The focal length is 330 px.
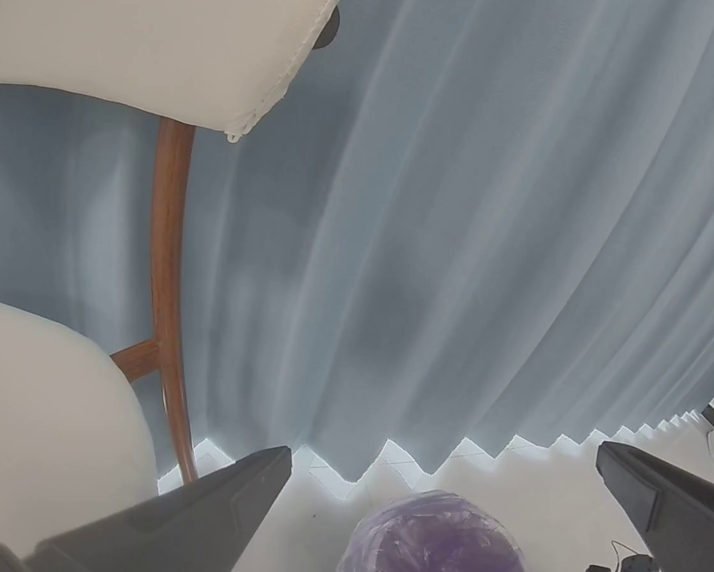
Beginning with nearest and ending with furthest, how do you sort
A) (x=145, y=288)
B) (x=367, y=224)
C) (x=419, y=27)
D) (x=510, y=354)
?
1. (x=419, y=27)
2. (x=145, y=288)
3. (x=367, y=224)
4. (x=510, y=354)

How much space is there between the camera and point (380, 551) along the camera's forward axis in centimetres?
32.5

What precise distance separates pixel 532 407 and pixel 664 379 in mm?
650

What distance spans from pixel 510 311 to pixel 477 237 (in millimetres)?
211

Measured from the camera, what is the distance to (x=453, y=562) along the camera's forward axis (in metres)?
0.353

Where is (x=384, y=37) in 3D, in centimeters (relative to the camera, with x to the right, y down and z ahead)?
(1.4, -21.7, 24.8)

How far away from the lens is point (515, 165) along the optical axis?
0.311 metres

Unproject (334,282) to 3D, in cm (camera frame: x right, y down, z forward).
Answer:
(-2.8, -0.4, 41.5)

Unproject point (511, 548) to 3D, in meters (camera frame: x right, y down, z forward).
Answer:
(0.193, 0.367, 0.343)

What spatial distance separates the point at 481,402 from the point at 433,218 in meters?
0.379

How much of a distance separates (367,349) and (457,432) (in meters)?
0.299

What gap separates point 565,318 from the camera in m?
0.582

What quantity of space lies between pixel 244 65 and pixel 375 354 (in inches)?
16.61

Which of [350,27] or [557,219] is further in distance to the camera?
[557,219]

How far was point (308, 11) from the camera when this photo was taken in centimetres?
10.6

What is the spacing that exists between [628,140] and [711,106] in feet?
0.883

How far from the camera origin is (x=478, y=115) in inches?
12.75

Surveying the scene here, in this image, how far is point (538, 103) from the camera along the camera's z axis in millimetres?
281

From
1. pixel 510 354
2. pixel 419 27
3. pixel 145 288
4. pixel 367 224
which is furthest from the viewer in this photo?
pixel 510 354

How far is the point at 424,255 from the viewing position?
0.403 metres

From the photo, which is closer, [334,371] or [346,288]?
[346,288]

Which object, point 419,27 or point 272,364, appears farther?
point 272,364

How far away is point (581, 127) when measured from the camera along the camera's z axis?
1.212ft
